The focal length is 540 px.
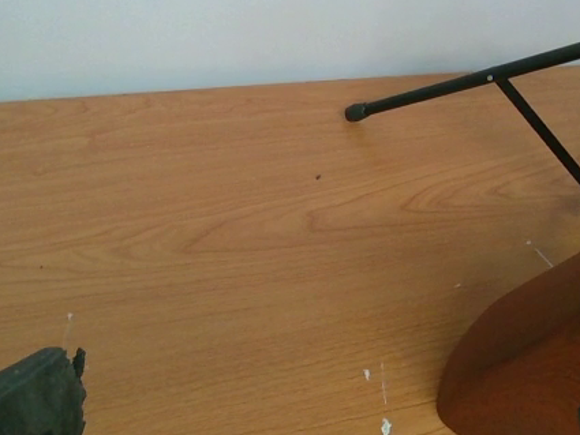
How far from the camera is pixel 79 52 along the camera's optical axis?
520mm

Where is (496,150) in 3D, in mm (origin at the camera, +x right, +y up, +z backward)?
(219, 71, -550)

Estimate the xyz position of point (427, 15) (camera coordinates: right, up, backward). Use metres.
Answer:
(0.154, 0.225, -0.573)

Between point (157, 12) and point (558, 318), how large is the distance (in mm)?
432

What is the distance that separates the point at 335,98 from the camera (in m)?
0.58

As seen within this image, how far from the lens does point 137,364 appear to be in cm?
37.5

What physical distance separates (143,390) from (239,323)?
7.8 cm

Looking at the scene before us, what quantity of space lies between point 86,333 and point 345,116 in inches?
12.73

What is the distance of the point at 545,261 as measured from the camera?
0.46m

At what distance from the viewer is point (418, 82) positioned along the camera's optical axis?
0.62 m

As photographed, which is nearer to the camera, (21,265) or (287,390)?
(287,390)

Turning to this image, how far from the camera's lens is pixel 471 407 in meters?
0.34

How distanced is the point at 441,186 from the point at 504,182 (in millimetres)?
69

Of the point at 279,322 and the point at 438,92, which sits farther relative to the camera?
the point at 438,92

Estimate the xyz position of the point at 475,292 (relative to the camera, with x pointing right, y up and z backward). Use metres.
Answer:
(0.153, -0.062, -0.434)

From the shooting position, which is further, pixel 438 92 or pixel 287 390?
pixel 438 92

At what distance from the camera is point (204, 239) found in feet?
1.47

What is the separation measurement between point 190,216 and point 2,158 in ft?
0.59

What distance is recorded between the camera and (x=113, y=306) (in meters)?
0.40

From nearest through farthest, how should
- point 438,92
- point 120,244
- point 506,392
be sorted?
1. point 506,392
2. point 120,244
3. point 438,92

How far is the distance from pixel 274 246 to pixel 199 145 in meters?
0.14

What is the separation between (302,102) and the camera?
572 mm

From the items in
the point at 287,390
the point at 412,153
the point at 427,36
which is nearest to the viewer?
the point at 287,390
